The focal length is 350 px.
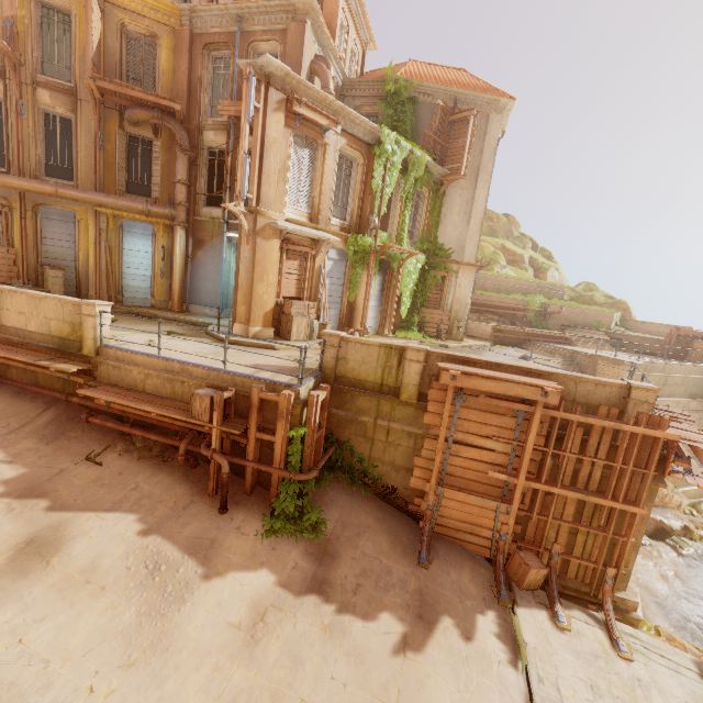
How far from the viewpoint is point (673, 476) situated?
7824 mm

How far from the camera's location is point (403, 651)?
20.7 feet

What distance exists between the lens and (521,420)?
8.62 m

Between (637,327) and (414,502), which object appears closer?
(414,502)

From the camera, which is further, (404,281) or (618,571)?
(404,281)

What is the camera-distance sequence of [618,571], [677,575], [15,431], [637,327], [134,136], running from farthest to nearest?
[637,327], [134,136], [677,575], [15,431], [618,571]

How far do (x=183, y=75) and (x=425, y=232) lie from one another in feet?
44.0

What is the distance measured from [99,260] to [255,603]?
1591 centimetres

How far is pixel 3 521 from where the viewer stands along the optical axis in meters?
6.91

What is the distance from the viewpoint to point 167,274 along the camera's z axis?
56.7 ft

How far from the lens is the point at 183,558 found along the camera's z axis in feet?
23.0

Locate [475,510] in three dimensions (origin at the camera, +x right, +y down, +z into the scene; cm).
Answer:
(316, 406, 900)

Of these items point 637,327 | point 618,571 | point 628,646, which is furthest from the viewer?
point 637,327

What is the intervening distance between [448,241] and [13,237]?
804 inches

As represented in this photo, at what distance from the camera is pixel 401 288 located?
1870 centimetres

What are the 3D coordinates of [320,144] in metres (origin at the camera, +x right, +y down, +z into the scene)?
(-1.23, -8.11, 13.77)

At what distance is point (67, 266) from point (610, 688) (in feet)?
73.4

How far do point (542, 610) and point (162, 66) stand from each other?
23.6 m

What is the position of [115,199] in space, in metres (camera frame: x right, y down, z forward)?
(-10.00, -6.46, 14.92)

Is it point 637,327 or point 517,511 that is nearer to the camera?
point 517,511

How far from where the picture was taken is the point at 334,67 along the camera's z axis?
56.9 feet

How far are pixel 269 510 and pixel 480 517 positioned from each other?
5315 mm

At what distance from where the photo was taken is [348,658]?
607 cm
